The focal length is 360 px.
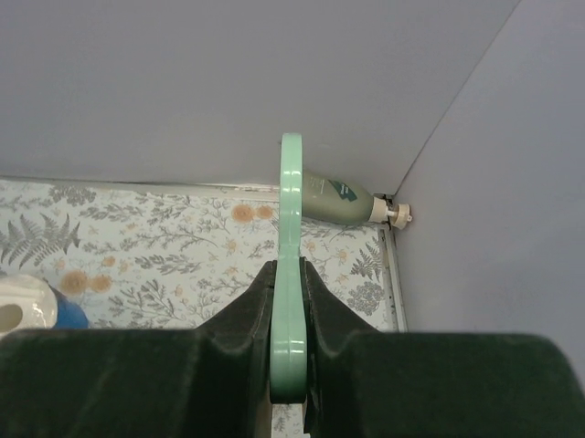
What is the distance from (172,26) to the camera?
0.43m

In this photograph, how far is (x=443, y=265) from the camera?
52.1 centimetres

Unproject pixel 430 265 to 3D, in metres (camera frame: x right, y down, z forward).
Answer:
(0.215, 0.067, 0.557)

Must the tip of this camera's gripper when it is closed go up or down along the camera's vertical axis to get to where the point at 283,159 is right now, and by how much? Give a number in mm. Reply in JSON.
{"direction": "up", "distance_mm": 47}

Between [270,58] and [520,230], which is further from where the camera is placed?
[270,58]

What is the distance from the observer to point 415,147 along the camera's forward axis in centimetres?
60.9

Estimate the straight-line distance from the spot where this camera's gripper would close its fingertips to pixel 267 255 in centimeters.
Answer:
47.5

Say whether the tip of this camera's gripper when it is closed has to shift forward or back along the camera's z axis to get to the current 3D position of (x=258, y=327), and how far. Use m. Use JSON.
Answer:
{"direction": "back", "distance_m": 0.066}

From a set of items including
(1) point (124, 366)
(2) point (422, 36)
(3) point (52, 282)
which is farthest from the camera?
(3) point (52, 282)

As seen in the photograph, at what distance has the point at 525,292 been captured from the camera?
0.36 m

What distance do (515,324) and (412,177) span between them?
1.074 feet

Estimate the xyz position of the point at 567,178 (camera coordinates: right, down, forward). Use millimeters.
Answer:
(250, -41, 324)

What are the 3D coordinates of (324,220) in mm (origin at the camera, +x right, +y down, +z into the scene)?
(58, -5, 649)

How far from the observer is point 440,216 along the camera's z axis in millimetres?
541

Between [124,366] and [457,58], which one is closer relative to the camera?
[124,366]

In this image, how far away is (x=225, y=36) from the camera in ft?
1.45

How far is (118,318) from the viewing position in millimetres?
538

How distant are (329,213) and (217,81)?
280 mm

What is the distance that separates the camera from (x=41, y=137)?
0.57 meters

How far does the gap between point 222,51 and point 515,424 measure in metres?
0.50

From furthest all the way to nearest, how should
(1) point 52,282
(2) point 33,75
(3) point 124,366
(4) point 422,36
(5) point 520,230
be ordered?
1. (1) point 52,282
2. (2) point 33,75
3. (4) point 422,36
4. (5) point 520,230
5. (3) point 124,366

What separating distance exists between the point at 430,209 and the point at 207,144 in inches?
14.95

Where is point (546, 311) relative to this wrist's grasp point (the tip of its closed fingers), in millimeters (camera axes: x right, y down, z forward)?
(243, 65, 189)

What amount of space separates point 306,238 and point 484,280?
11.94 inches

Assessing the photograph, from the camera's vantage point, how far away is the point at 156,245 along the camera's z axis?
60.5cm

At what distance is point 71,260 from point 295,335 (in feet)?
1.98

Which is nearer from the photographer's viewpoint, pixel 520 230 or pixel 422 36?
pixel 520 230
